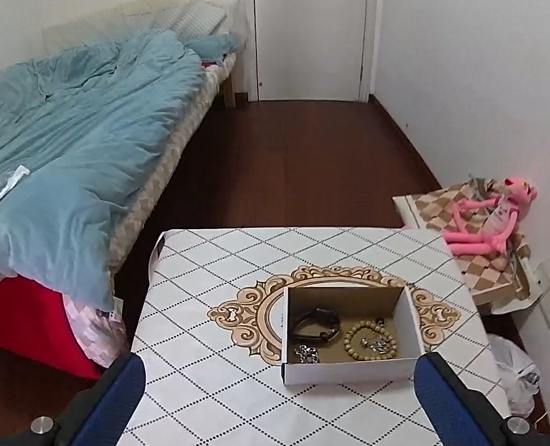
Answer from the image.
1. Which is the far one, the pink plush toy at x=489, y=219 or the blue duvet at x=28, y=175?
the pink plush toy
2. Need the farther of the spot at pixel x=546, y=341 and the white cardboard box at x=351, y=369 from the camera.
the spot at pixel x=546, y=341
3. Does the spot at pixel x=531, y=387 or the spot at pixel x=321, y=4 sit farther from the camera?
the spot at pixel x=321, y=4
4. I want to know how far the spot at pixel x=385, y=45 is from the camera. I need it in cm.
202.5 centimeters
